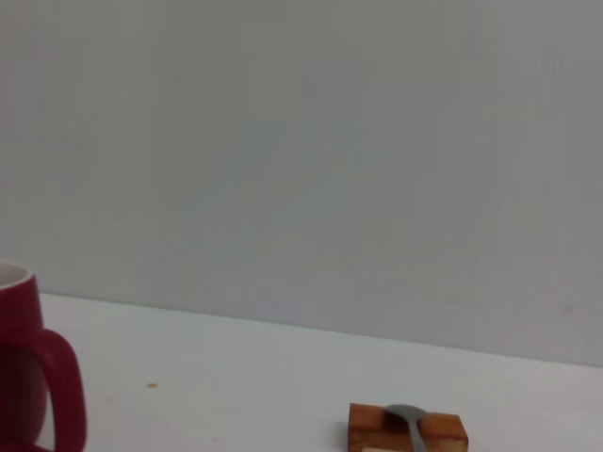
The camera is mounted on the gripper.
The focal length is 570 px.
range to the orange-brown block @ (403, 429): 29.4 cm
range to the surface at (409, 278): 48.0 cm
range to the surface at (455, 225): 46.5 cm
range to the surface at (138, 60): 48.4 cm
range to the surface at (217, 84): 47.6 cm
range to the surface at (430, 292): 47.9 cm
